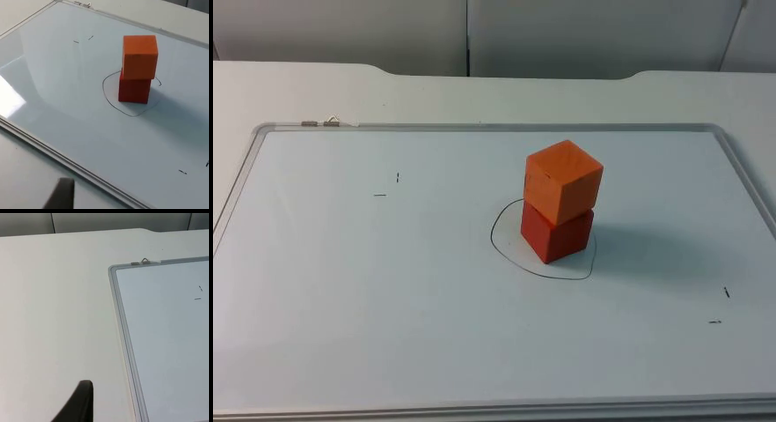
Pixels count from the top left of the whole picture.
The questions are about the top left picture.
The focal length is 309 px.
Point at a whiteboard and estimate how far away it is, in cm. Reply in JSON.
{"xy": [42, 98], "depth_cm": 55.3}
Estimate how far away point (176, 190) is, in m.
0.420
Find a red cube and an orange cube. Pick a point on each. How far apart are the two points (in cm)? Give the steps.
Red cube: pixel (135, 88), depth ≈ 50.9 cm
Orange cube: pixel (139, 56), depth ≈ 46.1 cm
Difference in the image plane ≈ 4.3 cm
Depth difference = 50.9 − 46.1 = 4.8 cm
Straight-line distance = √(difference in the image plane² + depth difference²) = √(4.3² + 4.8²) = 6.4 cm
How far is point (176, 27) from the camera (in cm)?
70.1
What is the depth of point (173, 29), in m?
0.695
